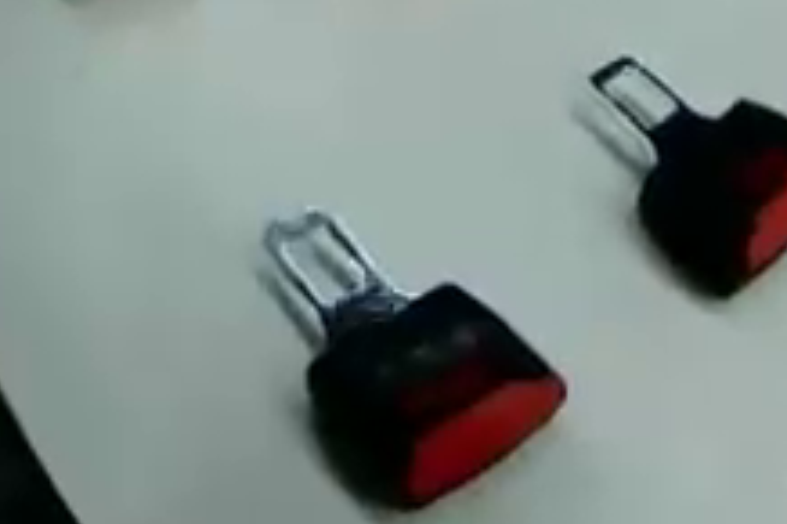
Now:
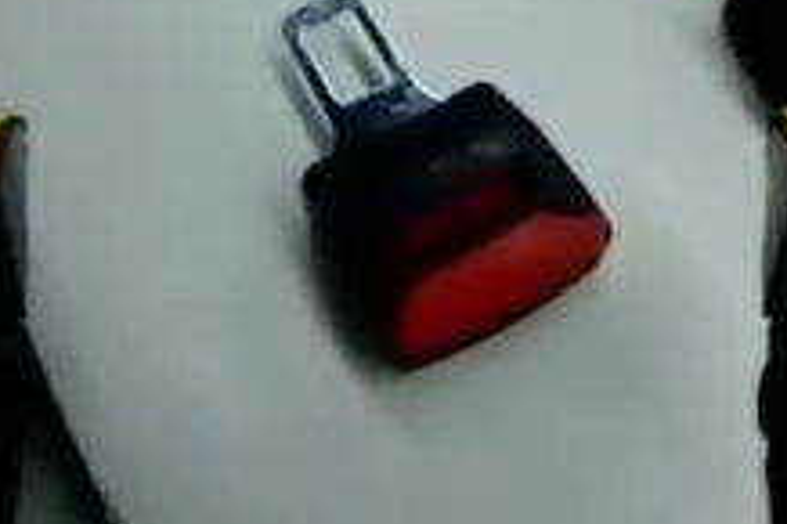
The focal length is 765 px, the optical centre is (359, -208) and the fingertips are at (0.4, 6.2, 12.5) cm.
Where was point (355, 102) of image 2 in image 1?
[338, 304]
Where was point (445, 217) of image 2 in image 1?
[437, 387]
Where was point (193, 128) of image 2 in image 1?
[196, 334]
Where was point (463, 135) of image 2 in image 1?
[442, 326]
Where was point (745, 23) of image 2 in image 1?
[658, 209]
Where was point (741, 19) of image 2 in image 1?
[655, 207]
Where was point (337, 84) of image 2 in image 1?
[320, 290]
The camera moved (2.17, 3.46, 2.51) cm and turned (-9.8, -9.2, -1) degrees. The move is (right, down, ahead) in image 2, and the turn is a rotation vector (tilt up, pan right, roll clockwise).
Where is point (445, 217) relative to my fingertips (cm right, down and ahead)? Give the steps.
Same point in image 1: (437, 387)
Lens distortion: large, but it has little effect on this depth
With the camera's turn undone = (437, 387) rotated by (9.8, 9.2, 1) degrees = (540, 214)
Disparity in x = 540 - 445 = 95 px
Pixels from centre = 540 - 359 = 181 px
Depth = (focal length * move right - pixels from centre * move ahead) / disparity = (765 * 2.17 - 181 * 2.51) / 95 = (1660.05 - 454.31) / 95 = 1205.74 / 95 = 12.7 cm
Right of the camera ≈ 1.6 cm
Down from the camera ≈ 8.0 cm
From the fingertips = (right, down, depth) - fingertips = (1.6, 8.0, 12.7) - (0.4, 6.2, 12.5) = (1.2, 1.8, 0.2) cm
Would closing now pinch that exact spot? no
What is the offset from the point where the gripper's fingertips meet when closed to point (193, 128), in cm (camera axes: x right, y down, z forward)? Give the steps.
Same point in image 1: (196, 334)
Lens distortion: too large to triangulate
Estimated depth ≈ 16.7 cm
Right of the camera ≈ -4.0 cm
Down from the camera ≈ 8.0 cm
From the fingertips = (right, down, depth) - fingertips = (-4.0, 8.0, 16.7) - (0.4, 6.2, 12.5) = (-4.4, 1.8, 4.2) cm
Would closing now pinch that exact spot? no
